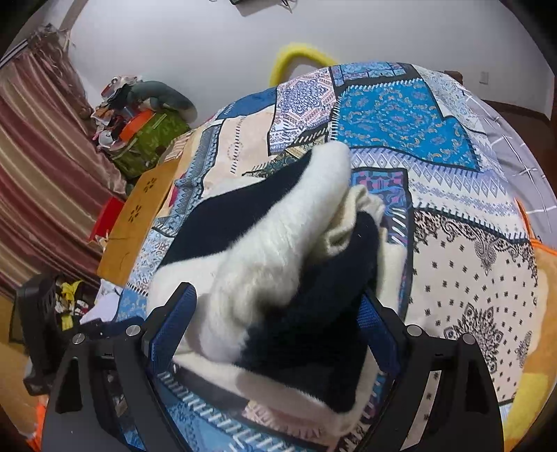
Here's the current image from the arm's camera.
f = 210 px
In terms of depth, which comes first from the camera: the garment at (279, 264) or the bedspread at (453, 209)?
garment

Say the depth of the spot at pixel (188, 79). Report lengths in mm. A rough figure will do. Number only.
1164

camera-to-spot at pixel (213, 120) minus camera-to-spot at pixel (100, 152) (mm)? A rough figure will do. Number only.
-687

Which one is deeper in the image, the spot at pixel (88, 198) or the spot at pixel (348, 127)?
spot at pixel (88, 198)

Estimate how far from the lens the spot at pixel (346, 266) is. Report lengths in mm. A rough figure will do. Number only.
108

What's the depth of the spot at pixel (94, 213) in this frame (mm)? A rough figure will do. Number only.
1236

